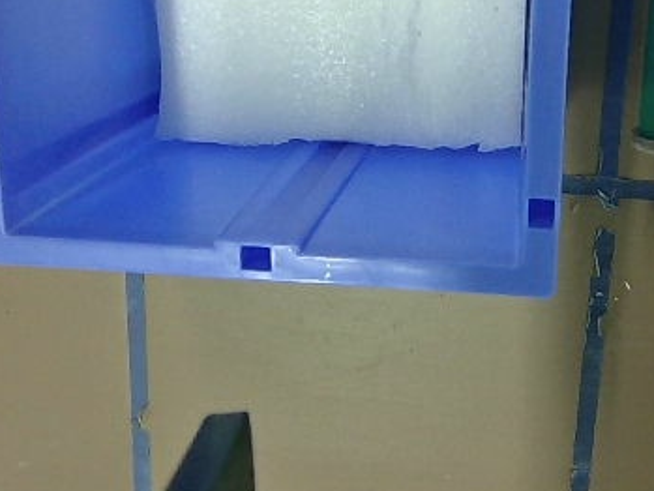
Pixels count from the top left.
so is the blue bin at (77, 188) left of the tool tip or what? yes
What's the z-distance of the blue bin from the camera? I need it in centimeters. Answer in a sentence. In camera coordinates, the blue bin has a depth of 34.2 centimetres.
